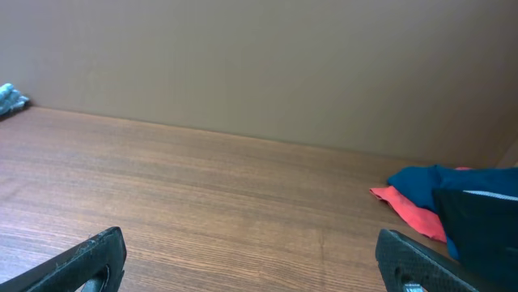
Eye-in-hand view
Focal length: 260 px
<question>Side of the black garment at (479, 217) with respect to the end effector: left or right?</question>
<answer>Right.</answer>
<question>Tool tip moves 0.12 m along its heading. Still short of the black garment at (479, 217) afterwards? Return a boolean.</question>
<answer>True</answer>
